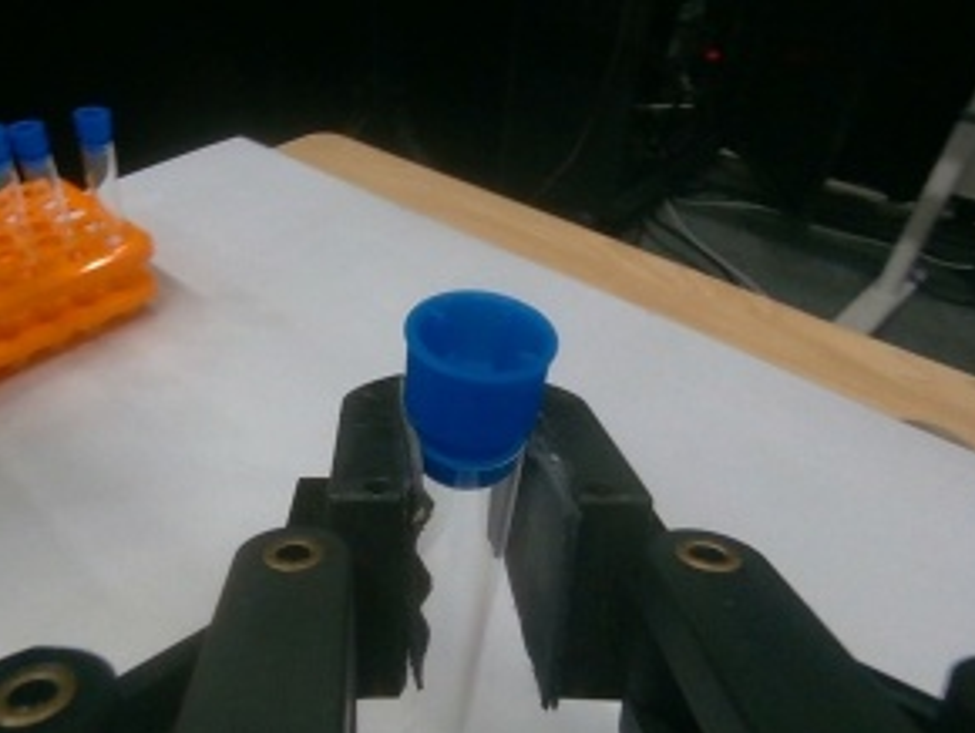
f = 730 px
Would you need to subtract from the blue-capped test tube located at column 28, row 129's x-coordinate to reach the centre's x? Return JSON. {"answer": "no"}
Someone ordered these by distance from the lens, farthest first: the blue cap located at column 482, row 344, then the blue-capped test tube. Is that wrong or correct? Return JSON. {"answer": "wrong"}
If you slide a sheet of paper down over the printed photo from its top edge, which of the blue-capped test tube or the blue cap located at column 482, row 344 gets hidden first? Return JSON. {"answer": "the blue-capped test tube"}
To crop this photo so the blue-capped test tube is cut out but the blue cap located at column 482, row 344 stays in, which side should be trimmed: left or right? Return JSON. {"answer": "left"}
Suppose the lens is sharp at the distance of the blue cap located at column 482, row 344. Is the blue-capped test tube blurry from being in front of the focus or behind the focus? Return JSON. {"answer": "behind the focus"}
